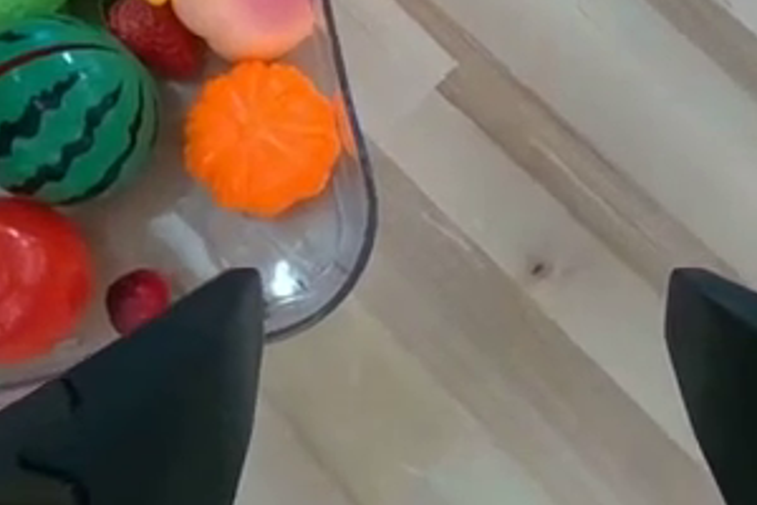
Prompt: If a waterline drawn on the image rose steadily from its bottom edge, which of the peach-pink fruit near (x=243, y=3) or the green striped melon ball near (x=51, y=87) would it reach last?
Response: the peach-pink fruit

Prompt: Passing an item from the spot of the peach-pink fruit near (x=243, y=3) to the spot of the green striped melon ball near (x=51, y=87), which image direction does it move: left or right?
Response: left

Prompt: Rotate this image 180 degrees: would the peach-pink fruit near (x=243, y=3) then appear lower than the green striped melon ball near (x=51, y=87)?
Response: yes

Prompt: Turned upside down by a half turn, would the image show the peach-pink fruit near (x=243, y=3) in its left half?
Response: no

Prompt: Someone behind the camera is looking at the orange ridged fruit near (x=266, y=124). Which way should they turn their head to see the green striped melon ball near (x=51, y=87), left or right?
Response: left

